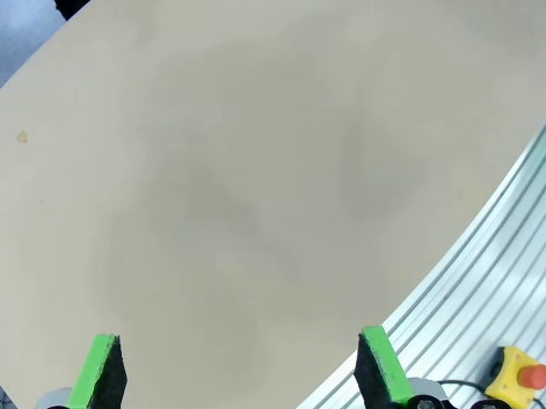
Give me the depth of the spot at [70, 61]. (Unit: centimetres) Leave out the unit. 52.4
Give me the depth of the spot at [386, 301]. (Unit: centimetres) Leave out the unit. 46.0
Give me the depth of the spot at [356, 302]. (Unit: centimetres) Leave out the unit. 46.1
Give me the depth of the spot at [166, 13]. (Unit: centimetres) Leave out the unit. 53.3
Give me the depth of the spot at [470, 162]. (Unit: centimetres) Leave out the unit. 48.8
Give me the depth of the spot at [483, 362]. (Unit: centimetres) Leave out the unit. 57.6
